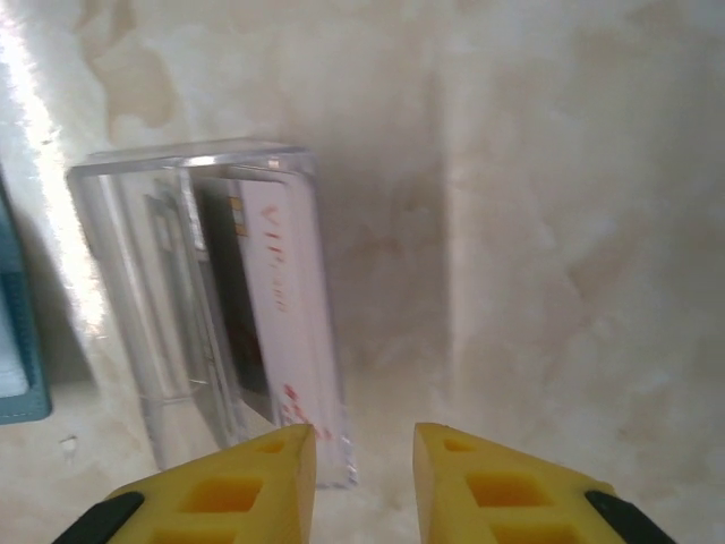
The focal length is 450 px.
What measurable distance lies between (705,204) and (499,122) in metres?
0.098

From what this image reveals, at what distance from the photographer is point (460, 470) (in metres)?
0.070

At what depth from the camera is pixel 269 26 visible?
14.9 centimetres

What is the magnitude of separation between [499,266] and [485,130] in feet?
0.181

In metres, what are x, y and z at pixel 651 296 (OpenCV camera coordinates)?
(0.129, 0.009, 0.197)

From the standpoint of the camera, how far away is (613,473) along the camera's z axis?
0.230m

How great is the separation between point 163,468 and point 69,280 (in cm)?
9.6

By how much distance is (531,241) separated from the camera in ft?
0.601

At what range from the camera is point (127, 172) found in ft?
0.517

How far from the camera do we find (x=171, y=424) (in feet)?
0.647

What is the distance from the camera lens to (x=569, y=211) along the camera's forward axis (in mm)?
180

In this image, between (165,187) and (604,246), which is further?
(604,246)

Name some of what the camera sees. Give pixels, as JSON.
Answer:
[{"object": "clear plastic box", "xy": [193, 161]}]

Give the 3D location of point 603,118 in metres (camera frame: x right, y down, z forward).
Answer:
(0.092, -0.060, 0.169)

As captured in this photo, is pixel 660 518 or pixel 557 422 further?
pixel 660 518

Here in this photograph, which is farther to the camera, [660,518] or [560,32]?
[660,518]

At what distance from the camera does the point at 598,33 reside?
0.158 meters

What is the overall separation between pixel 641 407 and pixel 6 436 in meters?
0.294
